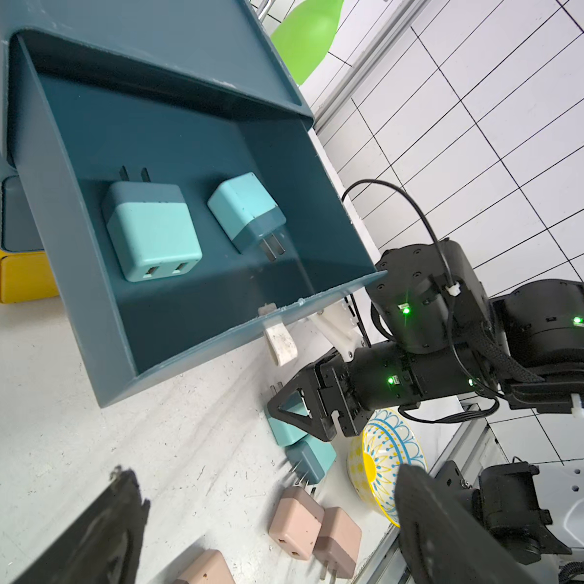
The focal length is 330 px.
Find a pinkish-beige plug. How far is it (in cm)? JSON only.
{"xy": [300, 514], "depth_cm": 32.3}
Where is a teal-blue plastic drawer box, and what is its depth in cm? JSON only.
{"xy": [170, 125], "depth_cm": 23.2}
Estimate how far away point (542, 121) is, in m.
0.563
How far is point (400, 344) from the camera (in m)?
0.251
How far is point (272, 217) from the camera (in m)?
0.230
